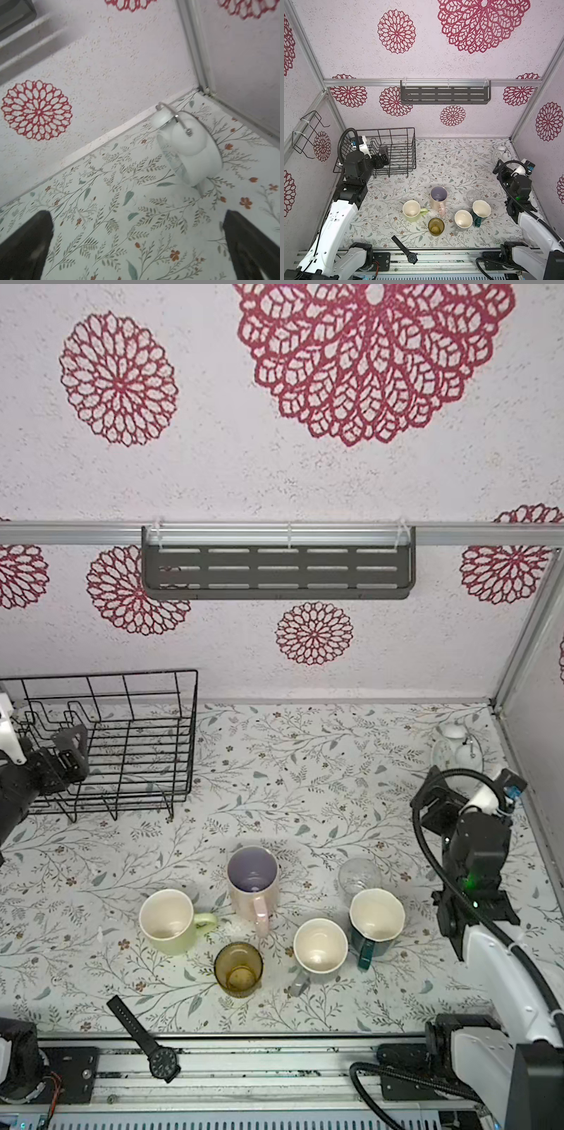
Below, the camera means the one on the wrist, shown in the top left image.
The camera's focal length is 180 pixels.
What direction, left or right, puts the gripper in line with the white alarm clock at (190, 151)?
Answer: right
If the gripper moves 0.2 m in the direction it points, is it still short of the white alarm clock at (190, 151), or not?
Answer: no
